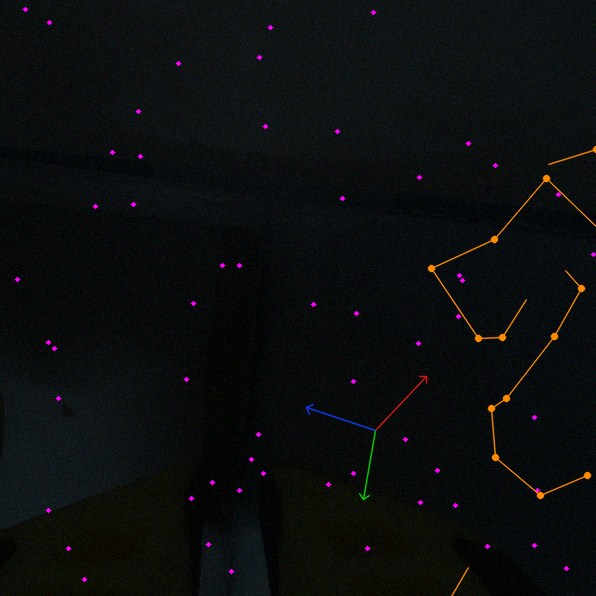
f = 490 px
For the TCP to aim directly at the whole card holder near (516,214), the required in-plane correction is 4 cm right and 5 cm up.
